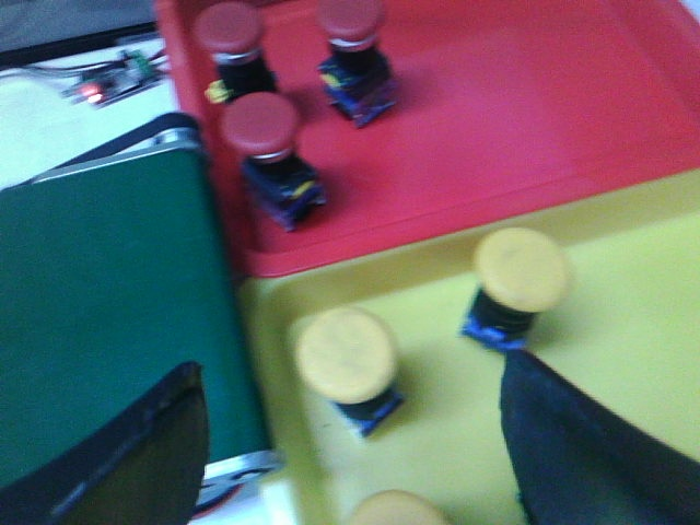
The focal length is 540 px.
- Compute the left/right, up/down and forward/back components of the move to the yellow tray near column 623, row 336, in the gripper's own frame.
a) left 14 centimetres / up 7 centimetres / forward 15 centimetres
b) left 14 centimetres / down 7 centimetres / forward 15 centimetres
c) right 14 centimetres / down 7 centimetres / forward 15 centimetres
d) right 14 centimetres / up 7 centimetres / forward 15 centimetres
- c
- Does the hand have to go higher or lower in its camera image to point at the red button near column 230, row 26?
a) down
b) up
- b
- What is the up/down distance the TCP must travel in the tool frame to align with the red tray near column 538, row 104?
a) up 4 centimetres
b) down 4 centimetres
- a
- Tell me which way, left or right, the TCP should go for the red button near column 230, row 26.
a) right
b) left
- b
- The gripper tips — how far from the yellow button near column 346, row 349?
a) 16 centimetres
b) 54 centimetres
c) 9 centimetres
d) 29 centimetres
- c
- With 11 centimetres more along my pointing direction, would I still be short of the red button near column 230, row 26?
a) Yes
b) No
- a
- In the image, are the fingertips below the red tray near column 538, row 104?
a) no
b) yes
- b
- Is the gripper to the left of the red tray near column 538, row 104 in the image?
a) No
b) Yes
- b
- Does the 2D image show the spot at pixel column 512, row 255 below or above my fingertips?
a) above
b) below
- a
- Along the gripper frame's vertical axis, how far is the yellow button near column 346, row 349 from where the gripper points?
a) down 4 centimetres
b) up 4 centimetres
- a
